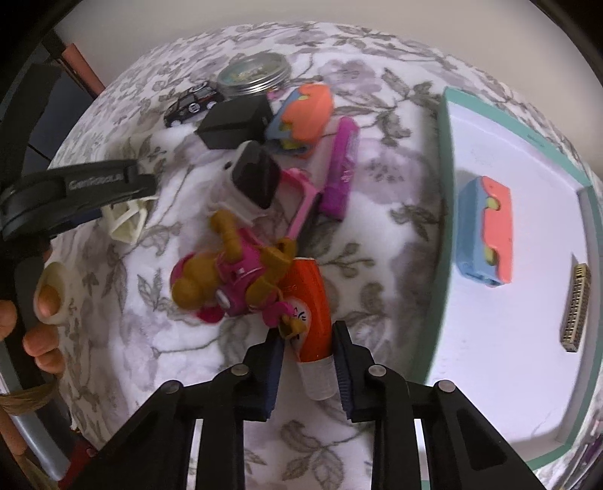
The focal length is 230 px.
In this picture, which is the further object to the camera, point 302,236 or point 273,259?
point 302,236

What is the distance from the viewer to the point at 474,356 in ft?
0.359

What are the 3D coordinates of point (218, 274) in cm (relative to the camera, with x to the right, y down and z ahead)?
(-4.0, 0.4, 10.2)

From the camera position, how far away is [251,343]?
0.130 m

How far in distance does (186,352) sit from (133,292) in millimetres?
70

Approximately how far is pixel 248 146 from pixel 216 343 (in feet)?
0.390

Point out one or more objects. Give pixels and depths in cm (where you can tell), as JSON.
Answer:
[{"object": "blue-orange block", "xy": [484, 234], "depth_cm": 10.6}, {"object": "small gold bar", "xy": [575, 309]}, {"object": "orange tube", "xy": [315, 302], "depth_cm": 11.1}, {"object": "teal-rimmed tray", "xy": [480, 339], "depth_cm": 11.1}]

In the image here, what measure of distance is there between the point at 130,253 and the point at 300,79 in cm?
23.0

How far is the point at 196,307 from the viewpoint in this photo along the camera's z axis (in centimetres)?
10.3

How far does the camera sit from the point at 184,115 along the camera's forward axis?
0.177m

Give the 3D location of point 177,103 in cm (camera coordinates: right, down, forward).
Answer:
(-13.1, -16.5, 16.7)

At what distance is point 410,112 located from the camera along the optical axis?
0.506 feet

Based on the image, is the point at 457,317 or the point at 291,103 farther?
the point at 291,103

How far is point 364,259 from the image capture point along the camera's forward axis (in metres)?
0.134

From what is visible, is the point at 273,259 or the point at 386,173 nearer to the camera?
the point at 273,259

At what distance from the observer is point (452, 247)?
0.102 metres

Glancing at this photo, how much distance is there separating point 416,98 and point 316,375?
0.788 ft

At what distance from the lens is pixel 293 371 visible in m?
0.124
